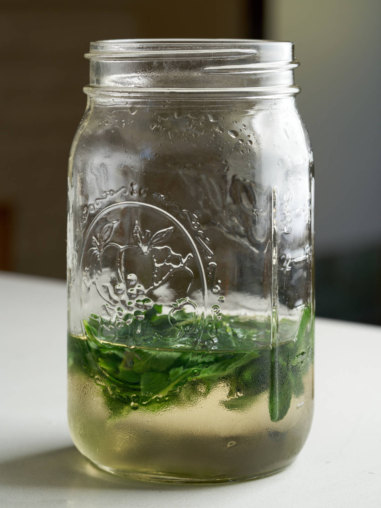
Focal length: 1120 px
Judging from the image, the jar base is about 0.079 m long.
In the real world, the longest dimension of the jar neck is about 0.079 m.
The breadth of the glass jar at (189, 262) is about 0.096 m.
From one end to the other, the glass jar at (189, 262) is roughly 0.174 m.
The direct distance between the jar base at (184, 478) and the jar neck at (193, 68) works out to 0.161 m.
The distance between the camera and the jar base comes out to 0.441 m.
